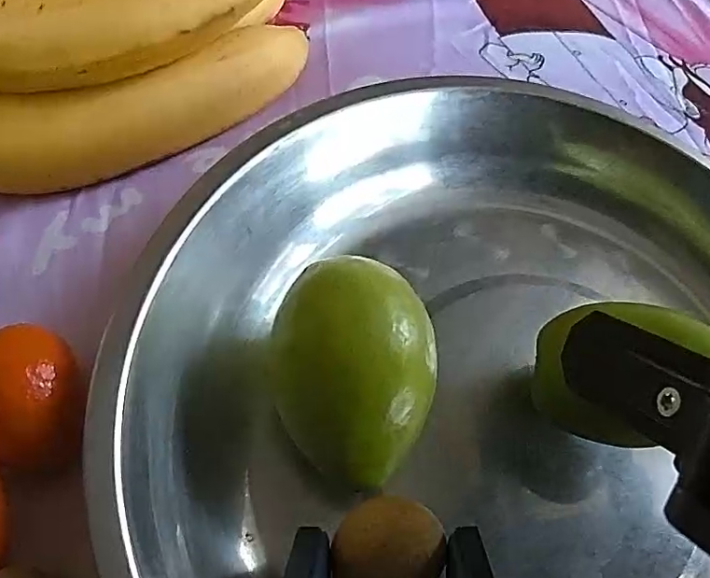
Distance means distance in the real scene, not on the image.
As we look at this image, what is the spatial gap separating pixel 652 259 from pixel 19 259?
22.0 centimetres

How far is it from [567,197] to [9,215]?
0.20 m

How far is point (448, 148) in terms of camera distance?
18.5cm

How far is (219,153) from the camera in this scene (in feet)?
0.66

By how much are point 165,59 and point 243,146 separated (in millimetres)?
63

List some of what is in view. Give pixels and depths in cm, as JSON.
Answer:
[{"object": "small brown kiwi", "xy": [387, 551], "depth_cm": 10.7}, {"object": "round stainless-steel basin", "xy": [161, 317], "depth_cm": 12.9}, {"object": "pointed green fruit", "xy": [357, 369], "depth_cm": 12.2}]

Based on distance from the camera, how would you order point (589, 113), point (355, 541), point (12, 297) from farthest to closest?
point (589, 113) > point (12, 297) > point (355, 541)

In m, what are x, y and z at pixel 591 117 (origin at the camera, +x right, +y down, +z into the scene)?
(0.081, -0.064, 0.184)

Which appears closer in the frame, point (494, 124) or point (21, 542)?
point (21, 542)

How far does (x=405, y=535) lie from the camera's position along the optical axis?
10.8cm

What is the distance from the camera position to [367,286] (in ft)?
0.43

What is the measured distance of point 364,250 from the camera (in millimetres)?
176

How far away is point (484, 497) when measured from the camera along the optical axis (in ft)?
0.46

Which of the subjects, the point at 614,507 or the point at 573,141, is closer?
the point at 614,507

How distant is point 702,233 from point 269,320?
0.513 feet

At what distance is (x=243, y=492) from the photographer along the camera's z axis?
13.1cm

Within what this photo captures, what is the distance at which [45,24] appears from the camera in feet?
0.50

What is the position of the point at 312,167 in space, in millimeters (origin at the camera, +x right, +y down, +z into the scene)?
(-13, -36, 165)
